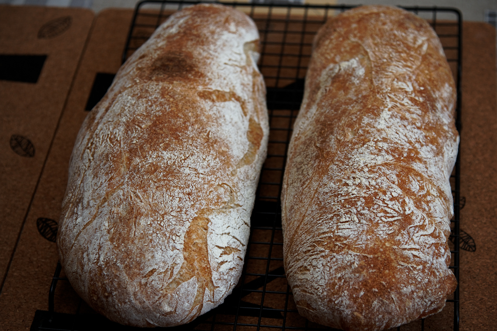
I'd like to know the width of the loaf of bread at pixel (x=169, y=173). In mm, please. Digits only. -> 152
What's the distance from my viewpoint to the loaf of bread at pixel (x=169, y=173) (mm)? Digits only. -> 484
